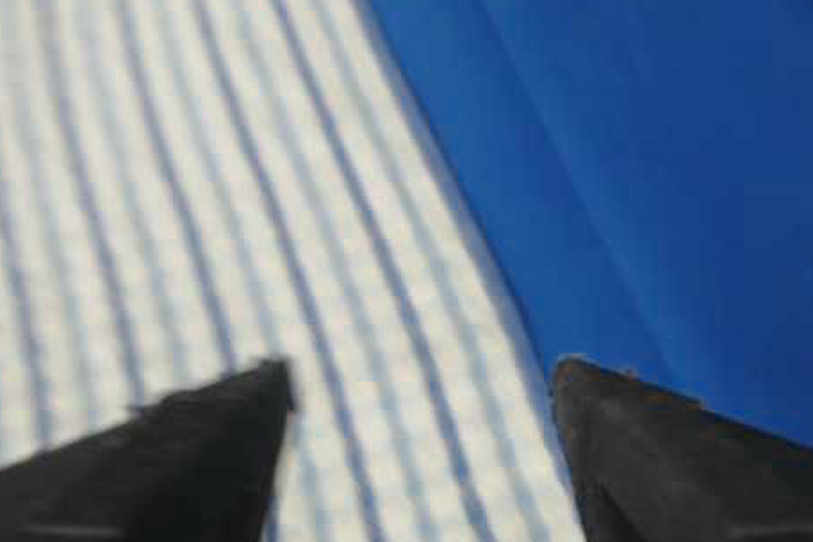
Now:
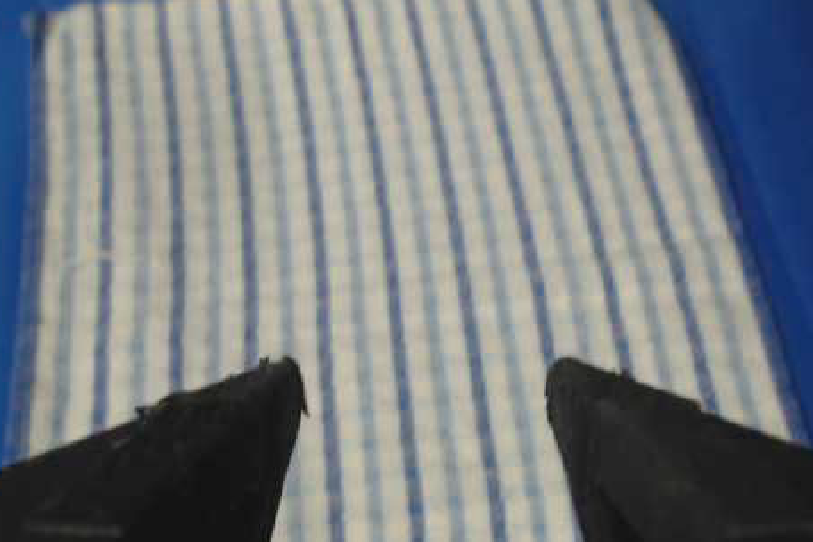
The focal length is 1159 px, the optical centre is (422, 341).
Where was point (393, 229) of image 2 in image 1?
[82, 151]
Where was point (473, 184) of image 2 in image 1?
[174, 88]
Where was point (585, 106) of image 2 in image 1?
out of view
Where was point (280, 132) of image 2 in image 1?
out of view
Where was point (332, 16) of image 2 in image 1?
out of view
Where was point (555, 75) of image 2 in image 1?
out of view
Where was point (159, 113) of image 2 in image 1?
out of view
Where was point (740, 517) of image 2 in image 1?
on the gripper
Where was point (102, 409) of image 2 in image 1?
out of view
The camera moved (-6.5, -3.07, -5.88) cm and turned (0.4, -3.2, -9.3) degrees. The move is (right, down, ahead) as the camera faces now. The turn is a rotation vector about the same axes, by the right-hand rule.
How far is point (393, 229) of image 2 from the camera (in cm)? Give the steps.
In image 1: (82, 151)
Lens distortion: small
Corrected for the turn = (82, 151) rotated by (-0.4, 3.2, 9.3) degrees = (185, 115)
Shift in x = 185 - 393 = -208 px
Pixels from centre = 185 - 422 = -237 px
Depth = (focal length × move right - pixels from centre × move ahead) / shift = (1159 × (-6.5) - (-237) × (-5.88)) / (-208) = (-7533.5 - 1393.56) / (-208) = -8927.06 / (-208) = 42.9 cm
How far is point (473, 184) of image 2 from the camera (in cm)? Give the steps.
In image 1: (174, 88)
Lens distortion: small
Corrected for the turn = (174, 88) rotated by (-0.4, 3.2, 9.3) degrees = (284, 68)
Shift in x = 284 - 473 = -189 px
Pixels from centre = 284 - 422 = -138 px
Depth = (focal length × move right - pixels from centre × move ahead) / shift = (1159 × (-6.5) - (-138) × (-5.88)) / (-189) = (-7533.5 - 811.44) / (-189) = -8344.94 / (-189) = 44.2 cm
